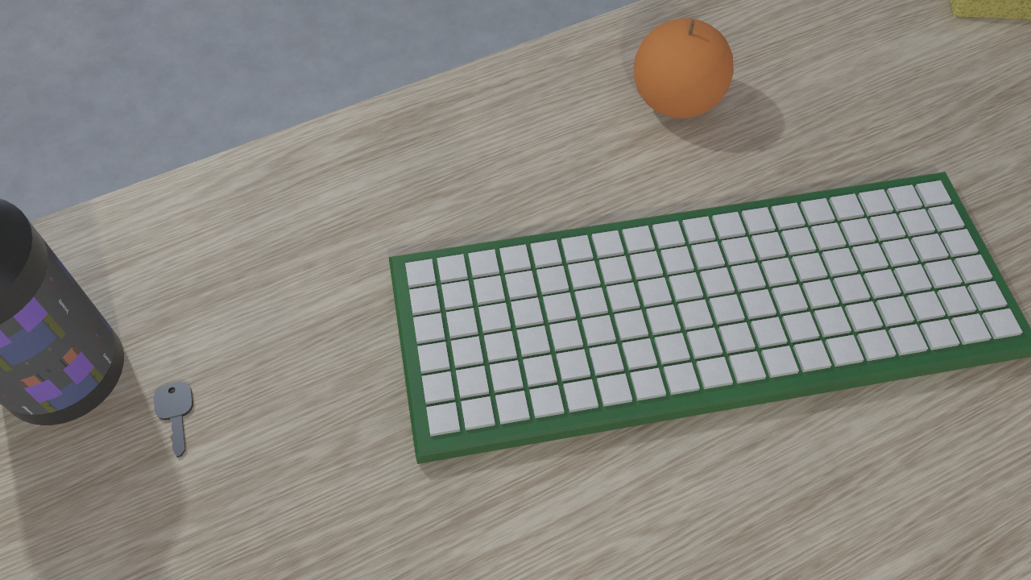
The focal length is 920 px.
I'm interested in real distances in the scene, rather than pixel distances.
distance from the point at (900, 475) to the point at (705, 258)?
about 161 mm
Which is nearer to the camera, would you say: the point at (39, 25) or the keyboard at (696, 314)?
the keyboard at (696, 314)
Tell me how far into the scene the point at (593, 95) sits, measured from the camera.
about 641 mm
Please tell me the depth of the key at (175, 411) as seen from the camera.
about 514 mm
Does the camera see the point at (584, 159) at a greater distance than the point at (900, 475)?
yes
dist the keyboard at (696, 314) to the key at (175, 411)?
about 299 mm
